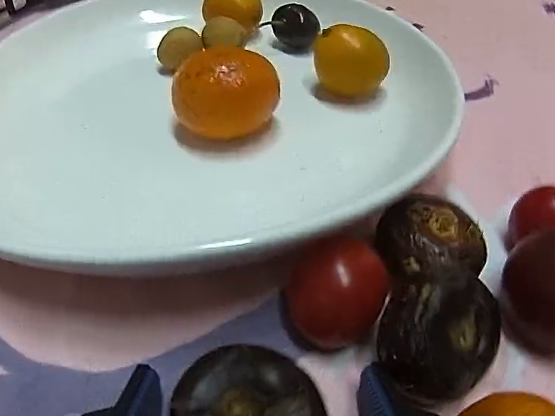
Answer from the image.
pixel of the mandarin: (227, 91)
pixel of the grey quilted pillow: not visible
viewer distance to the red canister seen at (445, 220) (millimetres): not visible
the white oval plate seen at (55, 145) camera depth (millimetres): 194
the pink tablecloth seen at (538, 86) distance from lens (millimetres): 241
